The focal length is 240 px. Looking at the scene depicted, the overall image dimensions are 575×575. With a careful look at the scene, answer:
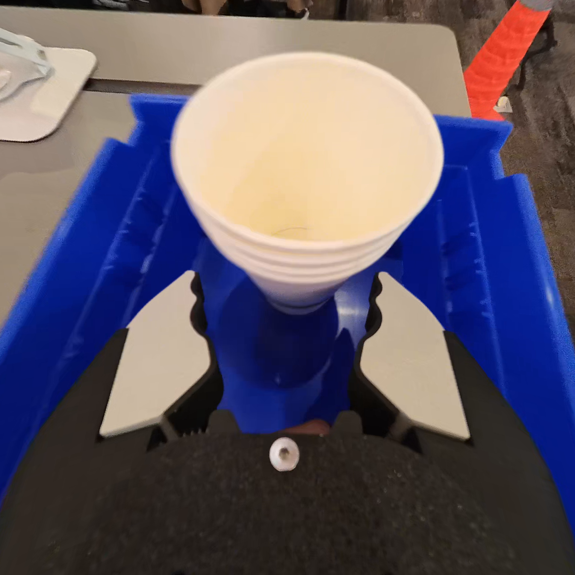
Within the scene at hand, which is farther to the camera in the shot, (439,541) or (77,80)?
(77,80)

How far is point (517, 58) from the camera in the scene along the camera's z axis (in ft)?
3.318

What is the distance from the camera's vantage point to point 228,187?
0.107 m

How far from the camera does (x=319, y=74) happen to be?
95 mm

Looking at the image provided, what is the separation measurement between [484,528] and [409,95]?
0.118 m

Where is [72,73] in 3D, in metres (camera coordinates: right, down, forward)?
(-0.274, -0.272, 0.307)

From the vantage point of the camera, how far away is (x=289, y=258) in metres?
0.075

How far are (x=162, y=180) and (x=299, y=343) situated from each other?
153 mm

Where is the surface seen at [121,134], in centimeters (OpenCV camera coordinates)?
(-18.9, -17.4, 27.5)

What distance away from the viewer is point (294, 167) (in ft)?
0.396

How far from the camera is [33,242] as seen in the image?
0.228 m

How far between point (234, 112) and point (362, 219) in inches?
2.77

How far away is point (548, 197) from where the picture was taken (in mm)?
1104

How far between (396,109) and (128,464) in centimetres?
13.2

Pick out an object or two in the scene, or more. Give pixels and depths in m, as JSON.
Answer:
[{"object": "blue bin", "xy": [93, 248], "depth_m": 0.124}, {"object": "orange cone", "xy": [497, 59], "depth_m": 1.023}]

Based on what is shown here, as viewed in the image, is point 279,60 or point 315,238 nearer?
point 279,60

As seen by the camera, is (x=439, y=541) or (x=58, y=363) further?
(x=58, y=363)

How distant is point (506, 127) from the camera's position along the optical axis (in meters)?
0.125
